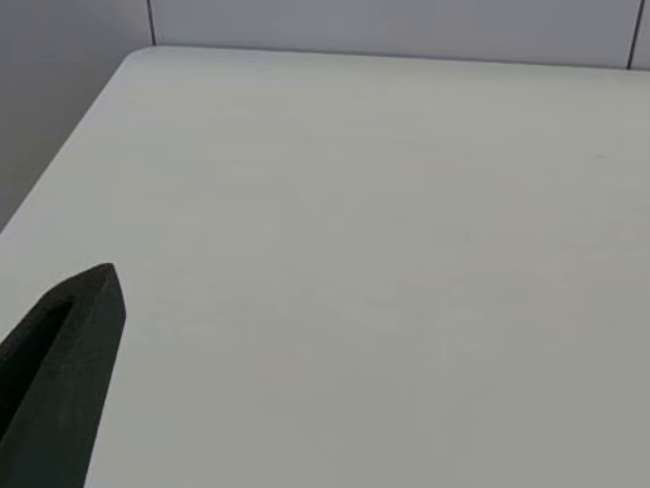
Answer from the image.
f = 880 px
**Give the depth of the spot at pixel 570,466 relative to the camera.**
approximately 36.5 centimeters

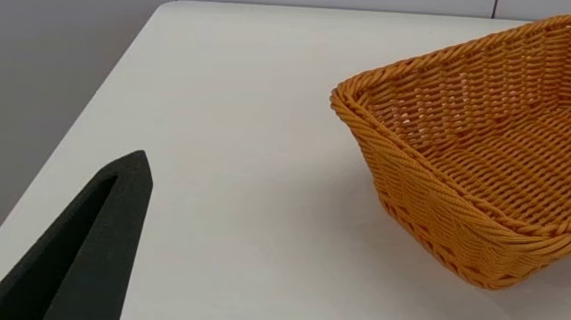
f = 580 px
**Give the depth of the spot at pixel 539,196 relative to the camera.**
approximately 43.0 centimeters

